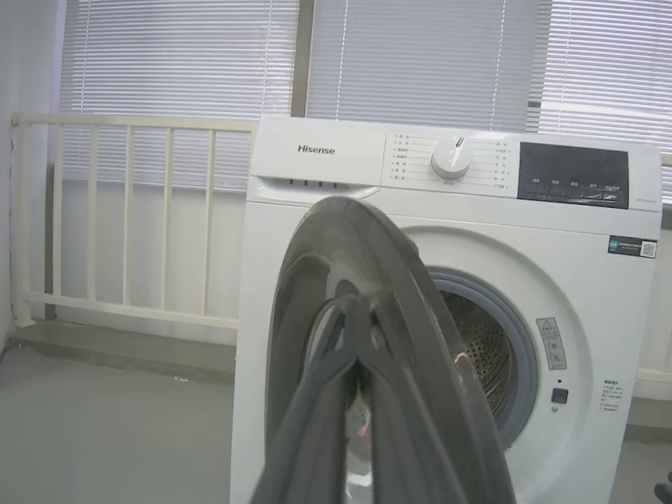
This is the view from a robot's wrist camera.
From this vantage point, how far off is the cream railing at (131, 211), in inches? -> Relative to the camera, the cream railing at (131, 211) sits at a depth of 59.7 in.
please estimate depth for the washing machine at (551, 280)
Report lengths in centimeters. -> The depth of the washing machine at (551, 280) is 42.8 cm.
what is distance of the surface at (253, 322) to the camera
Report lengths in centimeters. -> From the viewpoint of this photo, the surface at (253, 322) is 51.7 cm away.
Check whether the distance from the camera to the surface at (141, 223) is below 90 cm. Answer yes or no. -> no
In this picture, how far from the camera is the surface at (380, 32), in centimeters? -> The distance between the lens and the surface at (380, 32) is 133.2 cm.
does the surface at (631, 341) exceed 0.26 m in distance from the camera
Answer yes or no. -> yes
